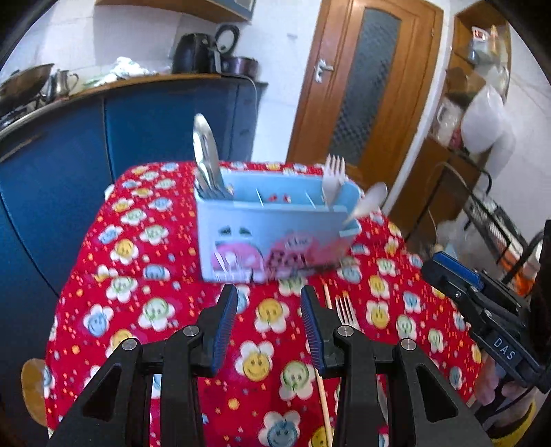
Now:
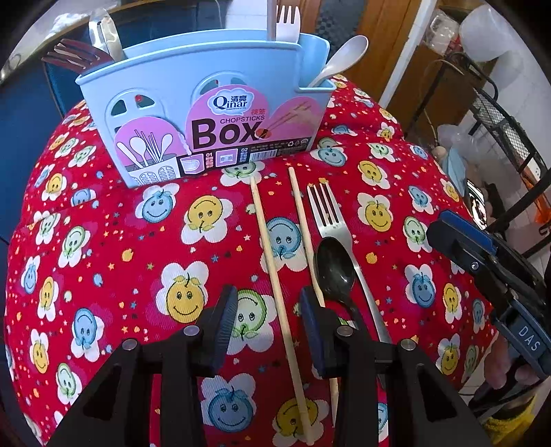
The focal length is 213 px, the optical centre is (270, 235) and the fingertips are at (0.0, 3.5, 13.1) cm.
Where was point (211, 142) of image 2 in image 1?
[278, 263]
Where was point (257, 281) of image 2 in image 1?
[304, 357]
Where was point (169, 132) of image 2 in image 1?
[254, 254]
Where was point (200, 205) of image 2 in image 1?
[267, 306]
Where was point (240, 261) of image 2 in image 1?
[293, 345]
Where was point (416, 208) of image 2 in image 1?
[407, 309]
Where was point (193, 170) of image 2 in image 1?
[259, 278]
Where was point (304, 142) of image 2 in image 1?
[333, 263]
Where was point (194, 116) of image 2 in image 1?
[274, 248]
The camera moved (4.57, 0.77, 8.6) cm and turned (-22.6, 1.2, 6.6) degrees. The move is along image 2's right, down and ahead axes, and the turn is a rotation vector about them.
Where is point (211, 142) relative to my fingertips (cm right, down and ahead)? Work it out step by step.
In image 1: (278, 263)
Lens distortion: too large to triangulate
Estimated depth ≈ 14.4 cm
Right of the camera ≈ -4.4 cm
Down from the camera ≈ -7.0 cm
Offset = (right, down, depth) − fingertips = (-4.4, -7.0, 14.4) − (0.0, 3.5, 13.1) = (-4.4, -10.5, 1.3) cm
Would closing now pinch that exact spot? no
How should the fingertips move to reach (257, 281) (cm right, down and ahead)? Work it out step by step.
In image 1: (304, 357)
Lens distortion: too large to triangulate
Estimated depth ≈ 12.9 cm
Right of the camera = (x − centre x) × depth / focal length = (257 − 270) × 12.9 / 213 = -0.8 cm
Down from the camera = (y − centre y) × depth / focal length = (281 − 235) × 12.9 / 213 = 2.8 cm
Offset = (right, down, depth) − fingertips = (-0.8, 2.8, 12.9) − (0.0, 3.5, 13.1) = (-0.8, -0.7, -0.2) cm
Would closing now pinch that exact spot? yes
